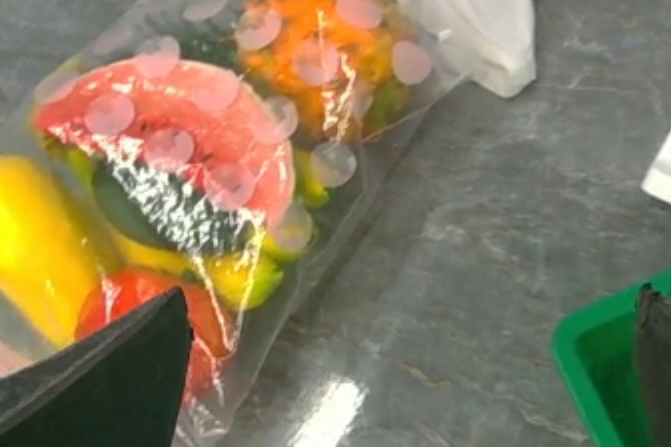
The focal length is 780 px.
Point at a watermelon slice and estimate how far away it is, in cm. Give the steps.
Position in the image: (154, 110)
Edges: (156, 171), (209, 64)
Size in the image = sqrt((209 - 156)^2 + (171 - 64)^2) = 119 px
Real size: about 6.4 cm
Depth = focal length * real size / size in the image = 780 * 6.4 / 119 = 41.9 cm
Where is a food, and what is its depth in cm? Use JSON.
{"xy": [30, 244], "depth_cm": 40.2}
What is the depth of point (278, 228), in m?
0.395
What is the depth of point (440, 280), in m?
0.457
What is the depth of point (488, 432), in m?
0.418
